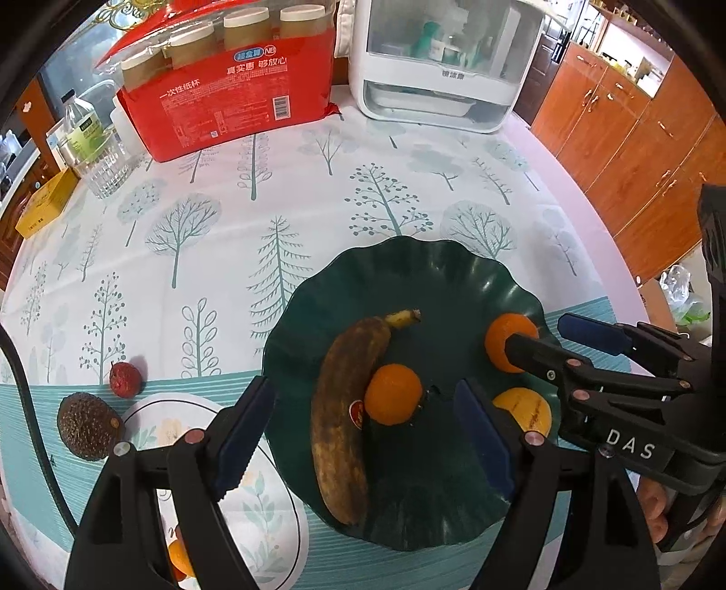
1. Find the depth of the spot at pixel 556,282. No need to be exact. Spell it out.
Twenty-six centimetres.
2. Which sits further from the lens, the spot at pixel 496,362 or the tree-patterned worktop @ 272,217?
The tree-patterned worktop @ 272,217.
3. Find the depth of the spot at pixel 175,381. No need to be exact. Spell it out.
Nineteen centimetres.
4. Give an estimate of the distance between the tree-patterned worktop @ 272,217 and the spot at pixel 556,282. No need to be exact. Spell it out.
Thirty-two centimetres.
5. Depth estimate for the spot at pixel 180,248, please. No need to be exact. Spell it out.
Twenty-four centimetres.
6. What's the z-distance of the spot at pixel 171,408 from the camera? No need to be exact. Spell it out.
Eighteen centimetres.
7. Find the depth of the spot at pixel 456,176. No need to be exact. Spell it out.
Thirty-one centimetres.
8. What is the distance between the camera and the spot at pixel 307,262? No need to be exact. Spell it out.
Twenty-four centimetres.
